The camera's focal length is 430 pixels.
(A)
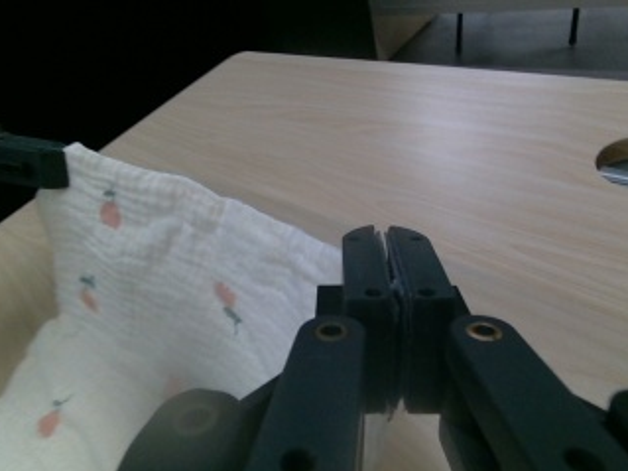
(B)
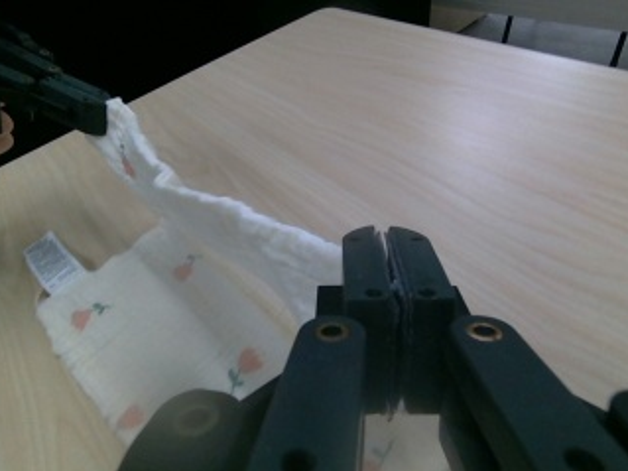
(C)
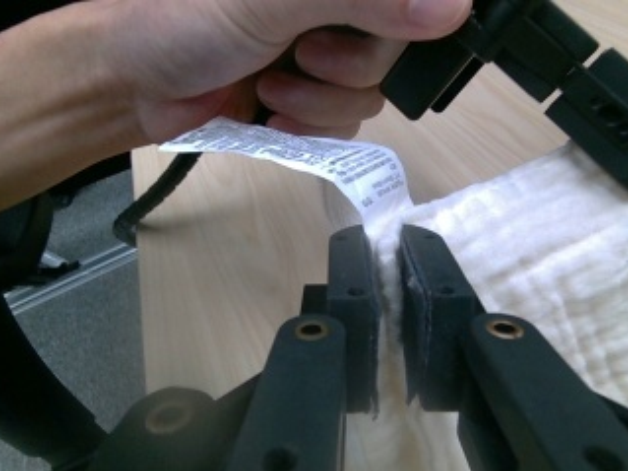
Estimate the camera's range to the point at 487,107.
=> roughly 0.289 m
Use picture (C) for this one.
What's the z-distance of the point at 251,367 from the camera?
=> roughly 0.206 m
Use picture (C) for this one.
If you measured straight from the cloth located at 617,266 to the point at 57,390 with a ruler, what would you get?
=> roughly 0.443 m
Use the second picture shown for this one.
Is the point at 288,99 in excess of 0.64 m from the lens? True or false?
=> false
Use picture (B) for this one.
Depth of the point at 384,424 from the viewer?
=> roughly 0.216 m
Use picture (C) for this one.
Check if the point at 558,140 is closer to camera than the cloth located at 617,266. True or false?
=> false
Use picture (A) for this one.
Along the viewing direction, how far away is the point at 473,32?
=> roughly 2.021 m
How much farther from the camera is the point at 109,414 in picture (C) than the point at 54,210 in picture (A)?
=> 0.716 m
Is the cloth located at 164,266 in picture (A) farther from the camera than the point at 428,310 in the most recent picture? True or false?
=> true
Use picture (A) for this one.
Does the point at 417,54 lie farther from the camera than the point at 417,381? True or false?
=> true
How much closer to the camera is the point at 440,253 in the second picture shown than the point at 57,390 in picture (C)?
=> 0.115 m
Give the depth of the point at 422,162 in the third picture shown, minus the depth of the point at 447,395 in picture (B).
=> 0.198 m
